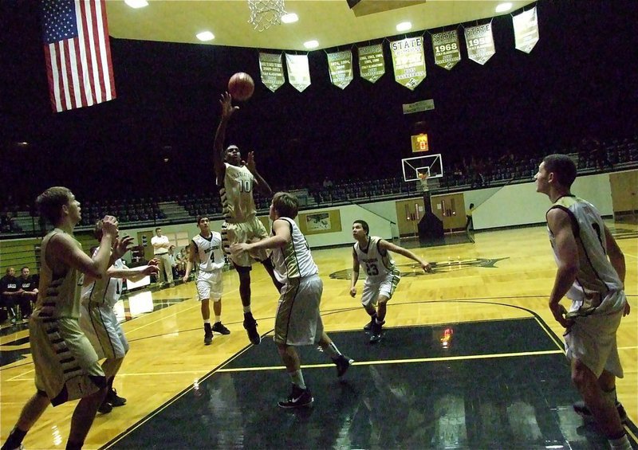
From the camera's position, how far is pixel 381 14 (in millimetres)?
14422

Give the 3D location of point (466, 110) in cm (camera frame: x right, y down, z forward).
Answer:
(677, -528, 2147)

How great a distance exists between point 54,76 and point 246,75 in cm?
395

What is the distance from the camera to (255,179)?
505cm

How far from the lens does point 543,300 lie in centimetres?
660

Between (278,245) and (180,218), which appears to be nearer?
(278,245)

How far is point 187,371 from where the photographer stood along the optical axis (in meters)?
5.20

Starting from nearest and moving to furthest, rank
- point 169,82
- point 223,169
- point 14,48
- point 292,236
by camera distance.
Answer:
point 292,236 → point 223,169 → point 14,48 → point 169,82

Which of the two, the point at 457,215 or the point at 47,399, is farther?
the point at 457,215

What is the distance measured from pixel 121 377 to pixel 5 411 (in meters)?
1.11

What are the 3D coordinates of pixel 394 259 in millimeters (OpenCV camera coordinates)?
(2350, 1069, 14555)

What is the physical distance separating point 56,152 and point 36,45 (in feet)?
24.9

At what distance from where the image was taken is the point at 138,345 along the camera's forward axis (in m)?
6.84

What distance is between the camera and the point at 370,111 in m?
21.8

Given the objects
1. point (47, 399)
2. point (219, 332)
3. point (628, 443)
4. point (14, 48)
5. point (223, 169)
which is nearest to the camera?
point (628, 443)

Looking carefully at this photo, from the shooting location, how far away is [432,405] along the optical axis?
351 cm

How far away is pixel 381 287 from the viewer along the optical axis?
18.7ft

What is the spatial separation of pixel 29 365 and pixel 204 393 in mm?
3694

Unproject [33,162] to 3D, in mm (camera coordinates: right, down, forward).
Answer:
(-10699, -2364, 17516)

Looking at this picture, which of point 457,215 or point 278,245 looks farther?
point 457,215

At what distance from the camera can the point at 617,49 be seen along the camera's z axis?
18.3m

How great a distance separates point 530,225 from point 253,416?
63.7ft

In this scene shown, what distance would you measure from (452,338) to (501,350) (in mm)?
684
